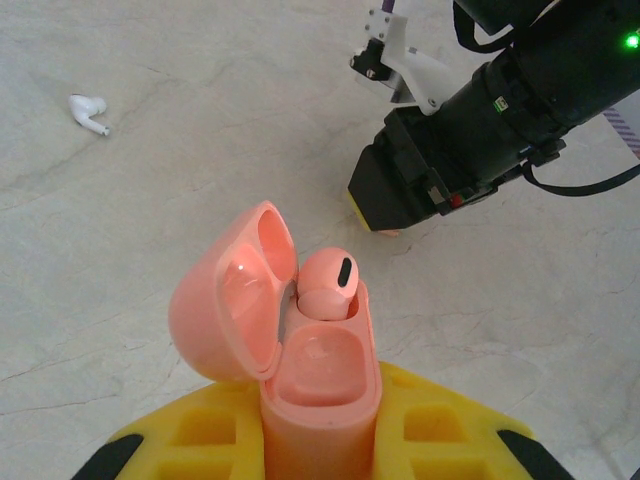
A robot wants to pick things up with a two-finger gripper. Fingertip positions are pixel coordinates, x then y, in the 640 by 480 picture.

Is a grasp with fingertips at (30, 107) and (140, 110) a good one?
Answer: Yes

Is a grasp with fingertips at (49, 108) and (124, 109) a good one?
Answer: Yes

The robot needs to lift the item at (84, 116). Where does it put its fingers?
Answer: [[60, 93], [129, 140]]

